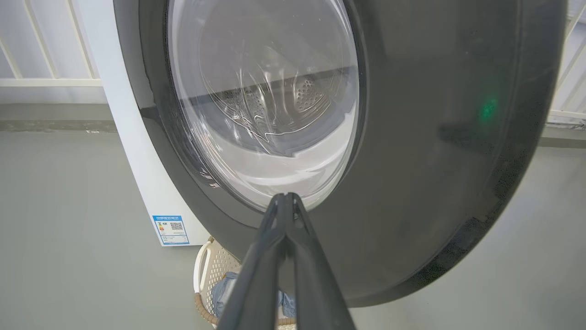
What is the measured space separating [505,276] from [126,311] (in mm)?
924

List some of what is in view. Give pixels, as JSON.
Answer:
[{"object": "door", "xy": [435, 137]}]

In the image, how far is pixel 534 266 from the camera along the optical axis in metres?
0.61

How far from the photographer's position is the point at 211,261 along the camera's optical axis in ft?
1.48

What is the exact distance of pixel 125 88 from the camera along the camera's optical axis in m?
0.36

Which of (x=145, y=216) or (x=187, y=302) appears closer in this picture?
(x=187, y=302)

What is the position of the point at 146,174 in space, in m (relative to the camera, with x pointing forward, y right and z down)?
(0.447, -0.293, 0.026)

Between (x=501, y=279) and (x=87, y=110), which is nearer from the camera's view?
(x=501, y=279)

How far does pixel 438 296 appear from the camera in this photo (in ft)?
1.73

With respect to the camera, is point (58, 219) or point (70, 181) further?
point (70, 181)

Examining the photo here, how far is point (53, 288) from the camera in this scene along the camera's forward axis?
47.0 centimetres

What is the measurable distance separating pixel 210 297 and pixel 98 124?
115.3cm

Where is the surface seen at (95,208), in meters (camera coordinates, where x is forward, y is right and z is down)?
(0.684, -0.615, 0.144)

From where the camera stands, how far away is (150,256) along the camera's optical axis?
56.2 cm

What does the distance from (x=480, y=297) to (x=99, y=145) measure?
1.49 metres

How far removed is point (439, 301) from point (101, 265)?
812 millimetres

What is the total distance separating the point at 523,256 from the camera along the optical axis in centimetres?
63.6

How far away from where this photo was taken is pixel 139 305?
1.520 ft
